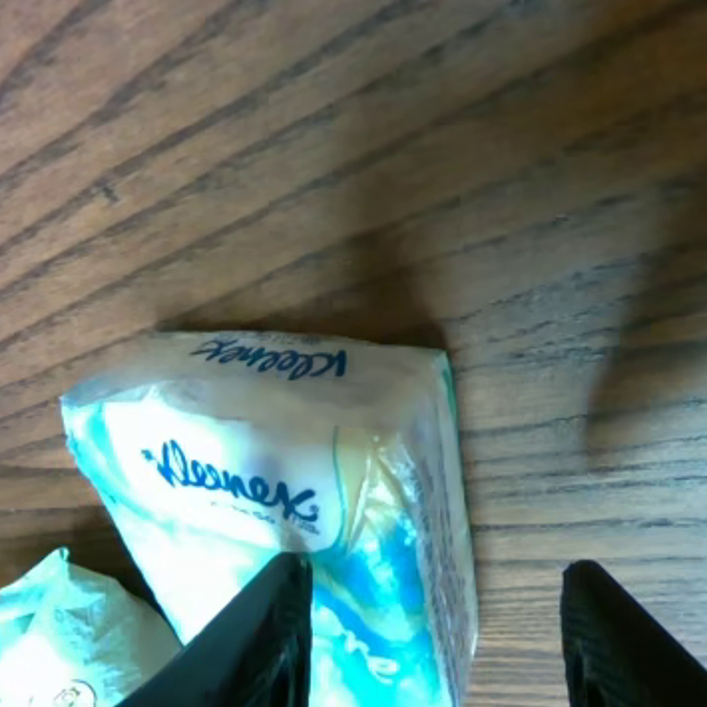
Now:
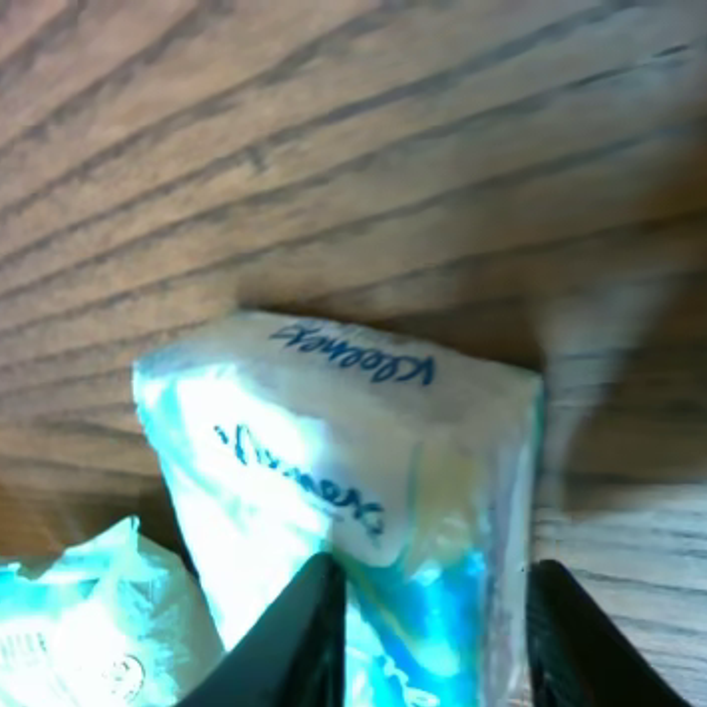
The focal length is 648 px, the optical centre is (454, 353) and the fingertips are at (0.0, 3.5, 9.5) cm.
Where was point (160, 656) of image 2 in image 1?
[108, 676]
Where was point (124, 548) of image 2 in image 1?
[56, 578]
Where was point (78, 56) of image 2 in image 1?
out of view
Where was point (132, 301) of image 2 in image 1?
[23, 342]
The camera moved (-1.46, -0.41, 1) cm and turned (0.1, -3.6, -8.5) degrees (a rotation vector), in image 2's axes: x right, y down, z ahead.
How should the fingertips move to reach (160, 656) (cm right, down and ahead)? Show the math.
Same point in image 1: (108, 676)
Lens distortion: small
Without the rotation = (108, 676) rotated by (-0.1, 3.6, 8.5) degrees = (116, 617)
Parallax in x = 116 - 160 = -44 px
Pixels from centre = 116 - 454 = -338 px
Depth = (focal length · move right - pixels from centre · move ahead) / parallax = (648 · (-1.46) - (-338) · 1) / (-44) = (-946.08 - (-338)) / (-44) = -608.08 / (-44) = 13.8 cm
Right of the camera = (x - centre x) · depth / focal length = (160 - 454) · 13.8 / 648 = -6.3 cm
Down from the camera = (y - centre y) · depth / focal length = (656 - 353) · 13.8 / 648 = 6.5 cm
Offset = (right, down, depth) - fingertips = (-6.3, 6.5, 13.8) - (0.0, 3.5, 9.5) = (-6.3, 3.0, 4.3) cm
Would closing now pinch that exact spot? no
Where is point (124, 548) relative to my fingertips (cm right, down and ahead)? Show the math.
Same point in image 1: (56, 578)
Lens distortion: small
Without the rotation = (56, 578) rotated by (-0.1, 3.6, 8.5) degrees = (82, 515)
Parallax in x = 82 - 124 = -42 px
Pixels from centre = 82 - 454 = -372 px
Depth = (focal length · move right - pixels from centre · move ahead) / parallax = (648 · (-1.46) - (-372) · 1) / (-42) = (-946.08 - (-372)) / (-42) = -574.08 / (-42) = 13.7 cm
Right of the camera = (x - centre x) · depth / focal length = (124 - 454) · 13.7 / 648 = -7.0 cm
Down from the camera = (y - centre y) · depth / focal length = (548 - 353) · 13.7 / 648 = 4.1 cm
Offset = (right, down, depth) - fingertips = (-7.0, 4.1, 13.7) - (0.0, 3.5, 9.5) = (-7.0, 0.6, 4.2) cm
Would closing now pinch that exact spot? no
